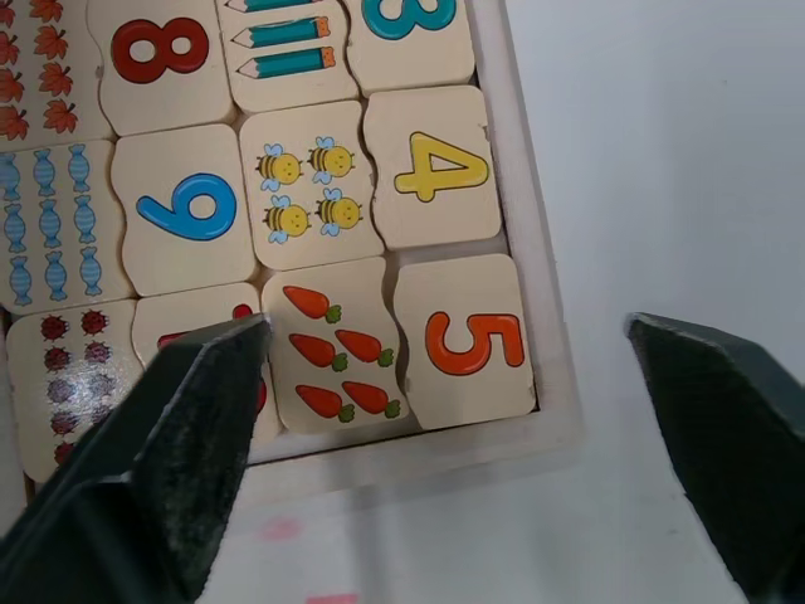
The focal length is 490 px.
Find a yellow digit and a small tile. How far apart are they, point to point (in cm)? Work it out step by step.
Yellow digit: at (425, 181), depth ≈ 11.1 cm
Small tile: at (457, 307), depth ≈ 11.2 cm
Difference in the image plane ≈ 2.9 cm
Depth difference = 11.2 - 11.1 = 0.1 cm
Distance = sqrt(difference in the image plane^2 + depth difference^2) = sqrt(2.9^2 + 0.1^2) = 2.9 cm
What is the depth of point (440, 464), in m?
0.113
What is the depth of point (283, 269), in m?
0.110
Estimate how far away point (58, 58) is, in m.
0.109
